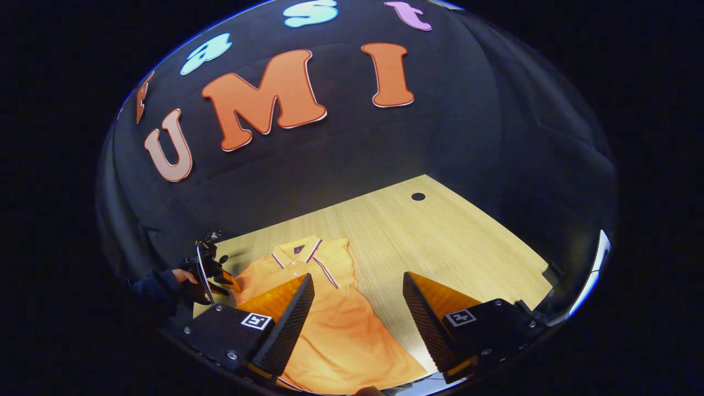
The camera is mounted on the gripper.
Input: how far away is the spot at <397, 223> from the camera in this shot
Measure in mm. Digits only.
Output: 535
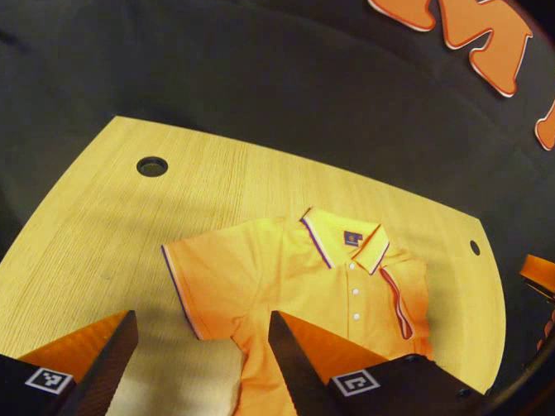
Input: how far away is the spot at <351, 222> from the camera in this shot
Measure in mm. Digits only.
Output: 482
